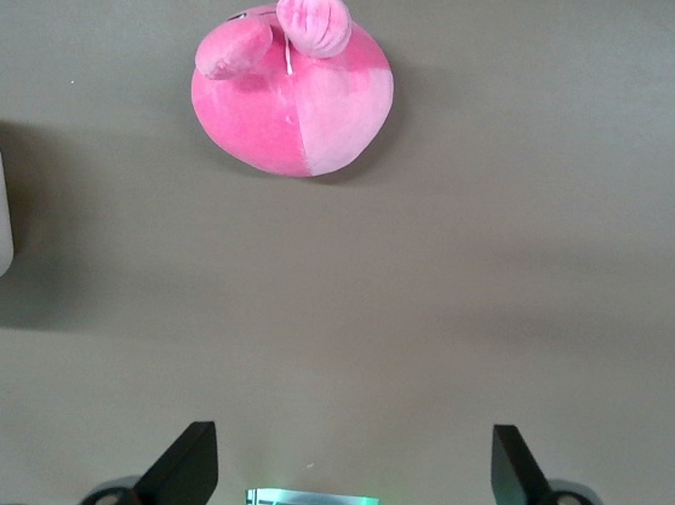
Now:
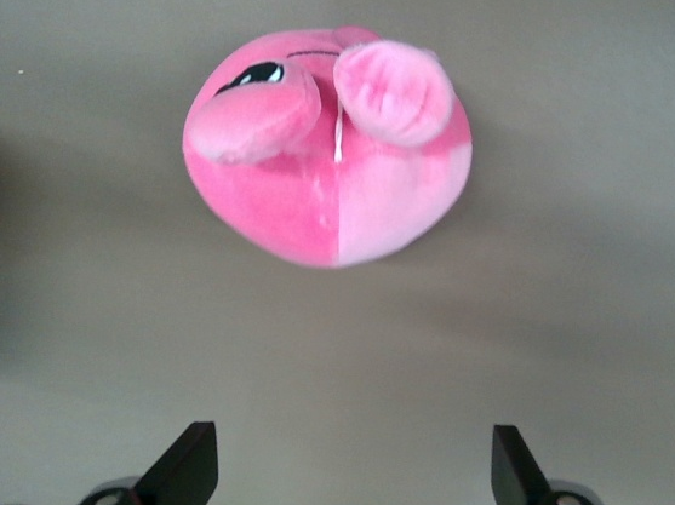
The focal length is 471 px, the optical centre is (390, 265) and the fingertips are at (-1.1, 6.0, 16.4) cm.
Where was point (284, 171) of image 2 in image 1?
[257, 89]
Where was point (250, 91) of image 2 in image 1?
[227, 24]
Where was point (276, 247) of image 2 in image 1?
[262, 155]
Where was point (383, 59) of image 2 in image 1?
out of view
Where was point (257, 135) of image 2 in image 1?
[234, 45]
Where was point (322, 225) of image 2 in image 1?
[288, 123]
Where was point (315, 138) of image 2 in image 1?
[274, 60]
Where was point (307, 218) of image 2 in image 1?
[278, 121]
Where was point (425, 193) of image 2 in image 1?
[356, 99]
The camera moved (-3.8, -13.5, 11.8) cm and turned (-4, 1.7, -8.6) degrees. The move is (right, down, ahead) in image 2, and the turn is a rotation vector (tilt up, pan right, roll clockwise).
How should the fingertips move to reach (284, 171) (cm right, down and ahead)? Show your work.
Same point in image 1: (257, 89)
Lens distortion: small
Corrected for the turn = (257, 89) rotated by (4, -1.7, 8.6) degrees = (269, 29)
Parallax in y = 29 - 171 = -142 px
Pixels from centre = 29 - 265 = -236 px
Depth = (focal length * move down - pixels from centre * move ahead) / parallax = (471 * (-13.5) - (-236) * 11.8) / (-142) = (-6358.5 - (-2784.8)) / (-142) = -3573.7 / (-142) = 25.2 cm
Right of the camera = (x - centre x) * depth / focal length = (284 - 390) * 25.2 / 471 = -5.7 cm
Down from the camera = (y - centre y) * depth / focal length = (171 - 265) * 25.2 / 471 = -5.0 cm
From the fingertips = (right, down, depth) - fingertips = (-5.7, -5.0, 25.2) - (-1.1, 6.0, 16.4) = (-4.6, -11.0, 8.8) cm
Would the fingertips close on that exact spot? no
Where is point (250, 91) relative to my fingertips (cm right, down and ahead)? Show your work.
Same point in image 1: (227, 24)
Lens distortion: small
Corrected for the turn = (227, 24) rotated by (4, -1.7, 8.6) degrees = (247, -46)
Parallax in y = -46 - 91 = -137 px
Pixels from centre = -46 - 265 = -311 px
Depth = (focal length * move down - pixels from centre * move ahead) / parallax = (471 * (-13.5) - (-311) * 11.8) / (-137) = (-6358.5 - (-3669.8)) / (-137) = -2688.7 / (-137) = 19.6 cm
Right of the camera = (x - centre x) * depth / focal length = (250 - 390) * 19.6 / 471 = -5.8 cm
Down from the camera = (y - centre y) * depth / focal length = (91 - 265) * 19.6 / 471 = -7.2 cm
From the fingertips = (right, down, depth) - fingertips = (-5.8, -7.2, 19.6) - (-1.1, 6.0, 16.4) = (-4.7, -13.2, 3.2) cm
Would the fingertips close on that exact spot? no
